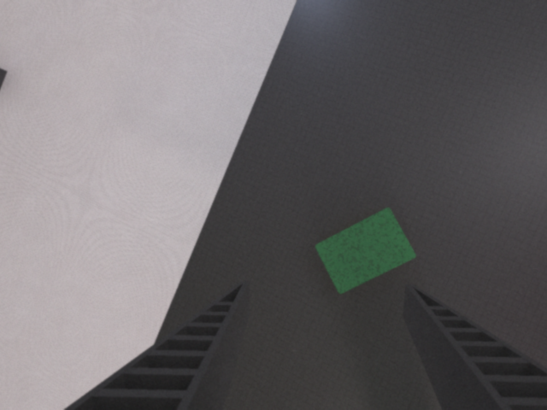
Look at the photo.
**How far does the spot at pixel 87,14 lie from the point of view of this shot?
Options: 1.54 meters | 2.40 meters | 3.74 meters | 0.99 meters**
1.54 meters

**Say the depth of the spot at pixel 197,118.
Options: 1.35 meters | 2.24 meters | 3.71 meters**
1.35 meters

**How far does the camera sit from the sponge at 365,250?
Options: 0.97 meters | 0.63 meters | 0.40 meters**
0.40 meters

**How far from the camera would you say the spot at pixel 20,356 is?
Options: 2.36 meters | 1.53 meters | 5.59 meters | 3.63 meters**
1.53 meters

